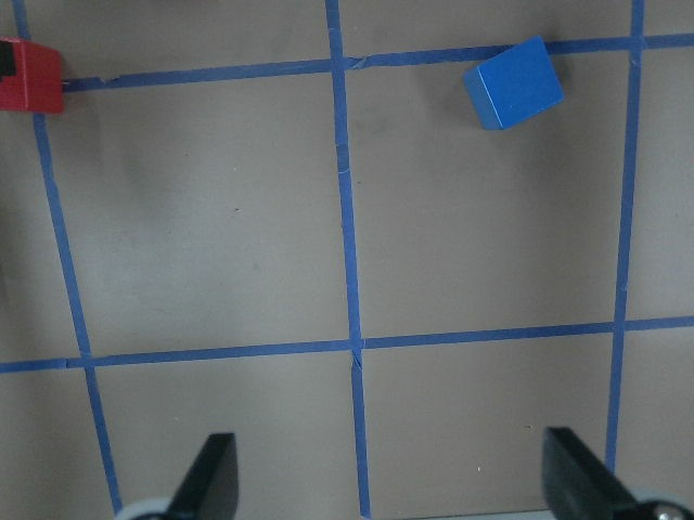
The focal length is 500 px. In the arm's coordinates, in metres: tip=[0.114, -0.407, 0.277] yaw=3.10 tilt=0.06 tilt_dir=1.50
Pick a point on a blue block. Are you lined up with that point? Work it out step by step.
Blue block: at (514, 86)
Going straight down, the gripper lands at: (363, 270)
Error right in the image ≈ 0.108 m
Error up in the image ≈ 0.142 m
Image right, in the arm's axes = (cos(yaw), sin(yaw)) = (cos(3.10), sin(3.10)) = (-0.999, 0.042)
Image up, in the arm's axes = (-sin(yaw), cos(yaw)) = (-0.042, -0.999)
Move = error right · image right + error up · image up = 0.108 · (-0.999, 0.042) + 0.142 · (-0.042, -0.999) = (-0.114, -0.137) m
New position = tip + move = (0.114, -0.407) + (-0.114, -0.137) = (0.000, -0.544) m
Length of the move = √((-0.114)² + (-0.137)²) = 0.178 m
Lined up (within 0.02 m)? 0.178 ≥ 0.02, so no
